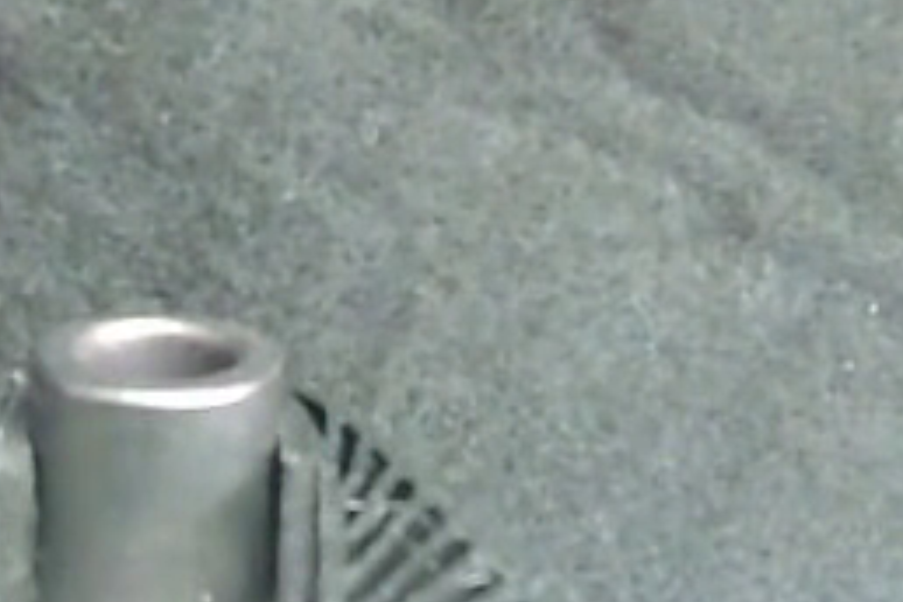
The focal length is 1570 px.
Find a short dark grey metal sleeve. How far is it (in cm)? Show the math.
Pixel: (152, 411)
Edges: (36, 579), (271, 579)
Size in the image = 271 - 36 = 235 px
Real size ~ 1.8 cm
Distance from the camera = focal length * real size / size in the image = 1570 * 1.8 / 235 = 12.0 cm
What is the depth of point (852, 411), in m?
0.148
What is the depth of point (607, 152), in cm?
14.4
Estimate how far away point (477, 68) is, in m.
0.142
